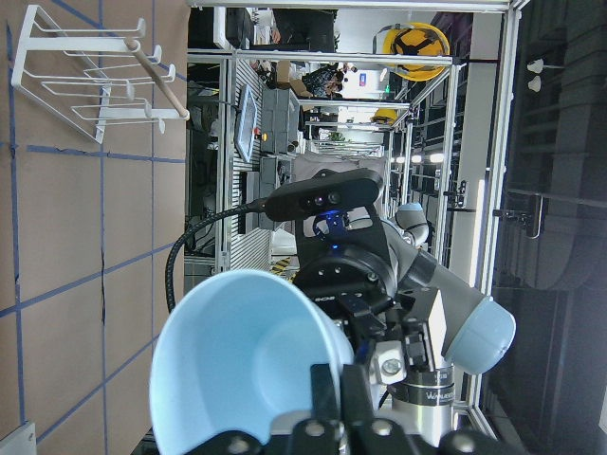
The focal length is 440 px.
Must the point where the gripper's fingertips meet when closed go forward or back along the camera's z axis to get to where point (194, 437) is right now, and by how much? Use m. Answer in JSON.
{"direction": "forward", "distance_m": 0.027}

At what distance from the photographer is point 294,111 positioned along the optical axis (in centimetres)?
258.8

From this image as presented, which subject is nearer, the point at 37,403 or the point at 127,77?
the point at 37,403

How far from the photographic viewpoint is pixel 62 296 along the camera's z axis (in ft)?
2.52

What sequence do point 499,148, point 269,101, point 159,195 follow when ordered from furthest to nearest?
point 269,101 > point 499,148 > point 159,195

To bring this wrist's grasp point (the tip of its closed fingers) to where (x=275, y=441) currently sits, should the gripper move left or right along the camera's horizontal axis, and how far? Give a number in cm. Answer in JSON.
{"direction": "left", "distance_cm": 2.0}

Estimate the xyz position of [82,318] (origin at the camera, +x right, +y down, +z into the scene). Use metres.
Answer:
(-0.428, 0.175, 0.836)

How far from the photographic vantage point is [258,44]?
230.1cm

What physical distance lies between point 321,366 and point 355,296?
11.7 centimetres

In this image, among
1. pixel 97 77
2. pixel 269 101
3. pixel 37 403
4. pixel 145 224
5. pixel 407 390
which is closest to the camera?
pixel 407 390

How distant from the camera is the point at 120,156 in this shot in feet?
3.08

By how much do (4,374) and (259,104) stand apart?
74.92 inches

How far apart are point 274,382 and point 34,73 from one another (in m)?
0.67

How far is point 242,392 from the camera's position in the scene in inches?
8.59

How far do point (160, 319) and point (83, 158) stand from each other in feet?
1.80

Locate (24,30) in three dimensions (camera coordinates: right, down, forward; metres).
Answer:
(-0.411, -0.285, 0.632)

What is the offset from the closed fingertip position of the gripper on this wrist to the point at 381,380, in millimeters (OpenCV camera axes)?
(22, 12, 40)

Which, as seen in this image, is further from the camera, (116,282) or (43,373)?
(116,282)

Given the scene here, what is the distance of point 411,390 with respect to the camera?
38.4 centimetres

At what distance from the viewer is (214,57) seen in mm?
1835

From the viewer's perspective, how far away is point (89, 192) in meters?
0.83

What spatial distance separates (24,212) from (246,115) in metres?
1.37

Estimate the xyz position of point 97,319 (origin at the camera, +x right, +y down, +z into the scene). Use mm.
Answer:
(-425, 188, 887)

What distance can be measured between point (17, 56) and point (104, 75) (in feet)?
0.73

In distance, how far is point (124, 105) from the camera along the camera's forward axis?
2.960 ft

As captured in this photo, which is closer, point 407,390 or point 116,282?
point 407,390

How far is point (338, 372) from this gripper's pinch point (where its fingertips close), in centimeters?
1.5
